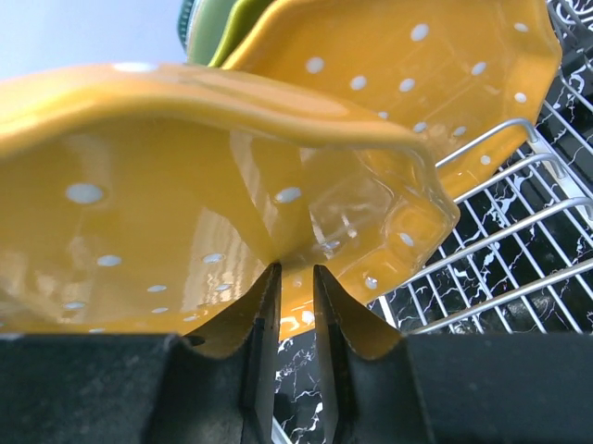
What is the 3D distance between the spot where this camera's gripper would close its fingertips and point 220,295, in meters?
0.03

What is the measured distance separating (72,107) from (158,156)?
25 millimetres

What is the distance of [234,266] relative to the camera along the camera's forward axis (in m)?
0.14

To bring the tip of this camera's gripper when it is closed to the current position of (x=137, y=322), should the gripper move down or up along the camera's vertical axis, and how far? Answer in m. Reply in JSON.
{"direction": "down", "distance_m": 0.019}

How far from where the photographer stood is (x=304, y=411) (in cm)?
48.2

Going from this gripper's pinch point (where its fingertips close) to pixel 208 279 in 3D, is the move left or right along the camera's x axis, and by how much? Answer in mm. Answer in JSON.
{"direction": "left", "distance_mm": 33}

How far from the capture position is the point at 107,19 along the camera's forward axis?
515 mm

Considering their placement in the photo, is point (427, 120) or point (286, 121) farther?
point (427, 120)

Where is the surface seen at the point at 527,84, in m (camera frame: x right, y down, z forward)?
(0.120, -0.075, 0.190)

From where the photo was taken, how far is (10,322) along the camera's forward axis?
11.6cm

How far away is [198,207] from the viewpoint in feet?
0.35

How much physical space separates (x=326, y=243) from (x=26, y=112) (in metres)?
0.10

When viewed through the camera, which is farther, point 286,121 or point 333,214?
point 333,214

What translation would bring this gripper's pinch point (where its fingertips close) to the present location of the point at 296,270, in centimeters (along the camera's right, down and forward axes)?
(0.0, 0.0, 0.6)

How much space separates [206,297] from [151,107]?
0.10m

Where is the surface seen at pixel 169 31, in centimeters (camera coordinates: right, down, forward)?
(-20.5, -30.4, 56.2)

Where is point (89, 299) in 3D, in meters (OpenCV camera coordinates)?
(-0.071, 0.025, 0.122)

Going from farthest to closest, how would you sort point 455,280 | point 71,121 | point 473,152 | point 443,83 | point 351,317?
1. point 455,280
2. point 473,152
3. point 443,83
4. point 351,317
5. point 71,121

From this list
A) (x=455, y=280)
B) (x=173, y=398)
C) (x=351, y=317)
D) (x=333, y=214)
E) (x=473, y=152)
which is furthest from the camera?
(x=455, y=280)

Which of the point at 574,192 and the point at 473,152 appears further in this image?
the point at 473,152

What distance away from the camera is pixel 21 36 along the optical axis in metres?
0.47

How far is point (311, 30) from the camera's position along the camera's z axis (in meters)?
0.15

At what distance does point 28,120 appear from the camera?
0.06 m

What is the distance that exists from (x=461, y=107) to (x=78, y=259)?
20.1 centimetres

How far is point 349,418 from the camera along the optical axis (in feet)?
0.20

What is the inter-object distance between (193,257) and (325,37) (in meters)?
0.11

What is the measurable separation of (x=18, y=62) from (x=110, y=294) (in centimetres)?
53.4
